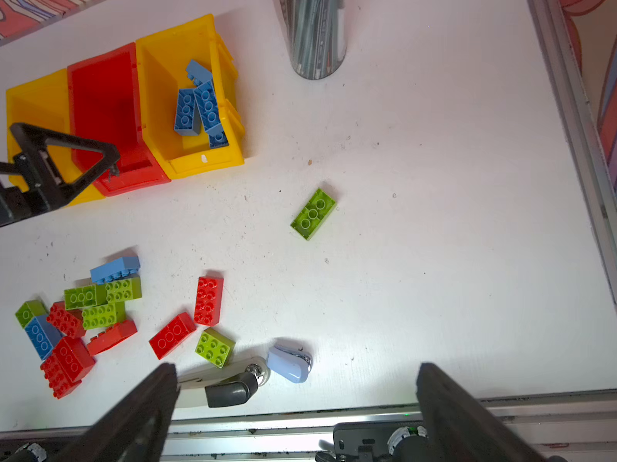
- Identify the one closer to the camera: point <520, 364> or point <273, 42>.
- point <520, 364>
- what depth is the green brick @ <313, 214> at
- 14.2 inches
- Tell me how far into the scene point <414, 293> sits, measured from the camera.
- 13.7 inches
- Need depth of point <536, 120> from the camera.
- 13.4 inches
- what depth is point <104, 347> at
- 15.0 inches
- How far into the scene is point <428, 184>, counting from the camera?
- 14.0 inches
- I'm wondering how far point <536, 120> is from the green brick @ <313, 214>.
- 11.8 inches
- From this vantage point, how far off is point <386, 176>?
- 14.3 inches
